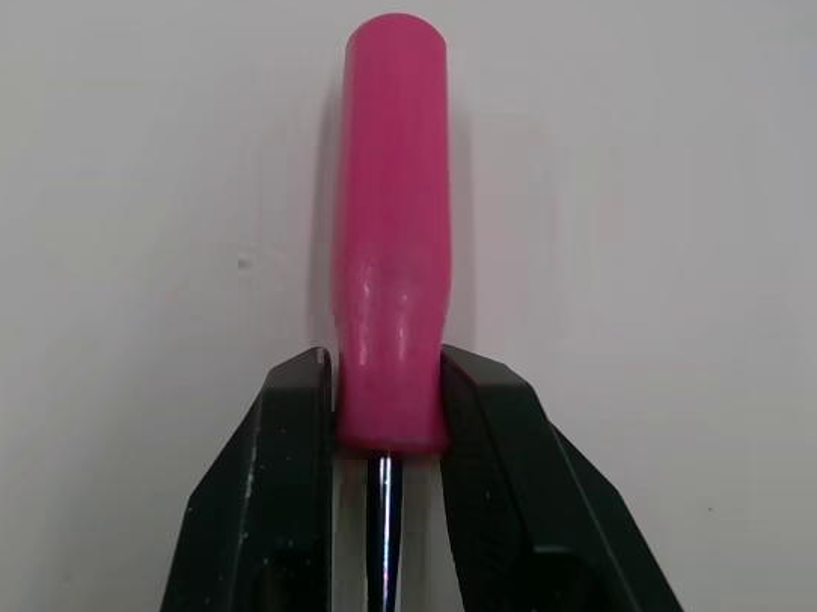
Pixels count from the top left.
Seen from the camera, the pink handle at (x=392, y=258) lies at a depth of 9 centimetres.
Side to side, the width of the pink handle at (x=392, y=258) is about 2 centimetres.
